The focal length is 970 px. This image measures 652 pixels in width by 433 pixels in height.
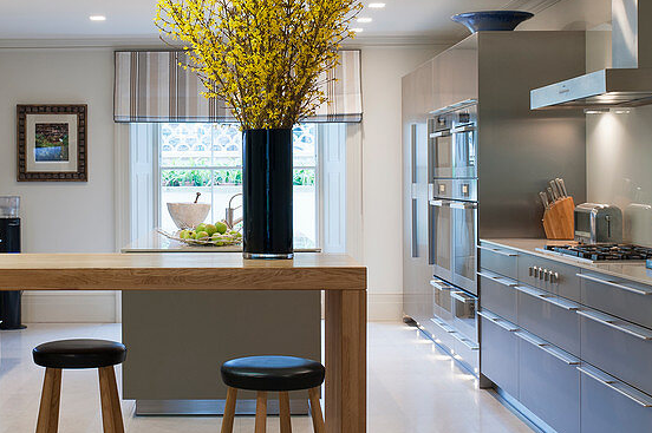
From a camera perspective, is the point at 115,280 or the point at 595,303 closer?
the point at 115,280

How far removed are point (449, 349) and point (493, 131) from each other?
70.8 inches

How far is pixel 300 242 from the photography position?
6.06 metres

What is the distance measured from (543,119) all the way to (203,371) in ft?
8.33

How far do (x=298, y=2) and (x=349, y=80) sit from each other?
546 cm

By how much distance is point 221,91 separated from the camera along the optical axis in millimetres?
3383

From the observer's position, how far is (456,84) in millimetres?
6372

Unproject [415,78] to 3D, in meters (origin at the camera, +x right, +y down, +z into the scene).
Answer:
(0.70, -1.10, 7.80)

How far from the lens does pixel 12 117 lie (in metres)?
8.35

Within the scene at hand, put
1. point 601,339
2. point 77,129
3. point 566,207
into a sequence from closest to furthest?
point 601,339 < point 566,207 < point 77,129

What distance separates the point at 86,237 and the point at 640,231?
497 cm

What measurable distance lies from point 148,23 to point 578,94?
4.10 metres

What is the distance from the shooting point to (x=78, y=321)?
27.8ft

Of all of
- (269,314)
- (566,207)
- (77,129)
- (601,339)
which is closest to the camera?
(601,339)

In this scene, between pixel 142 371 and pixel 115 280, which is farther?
pixel 142 371

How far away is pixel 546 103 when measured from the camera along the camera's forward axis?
16.9ft

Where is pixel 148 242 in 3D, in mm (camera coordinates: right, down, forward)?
(-958, 141, 5179)

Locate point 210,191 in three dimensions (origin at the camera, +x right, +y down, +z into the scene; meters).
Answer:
(-1.03, -0.22, 8.65)

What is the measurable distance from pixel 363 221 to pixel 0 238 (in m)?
3.14

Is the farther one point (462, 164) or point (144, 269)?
point (462, 164)

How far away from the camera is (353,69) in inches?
339

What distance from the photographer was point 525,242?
5.64 m

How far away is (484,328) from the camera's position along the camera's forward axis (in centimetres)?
590
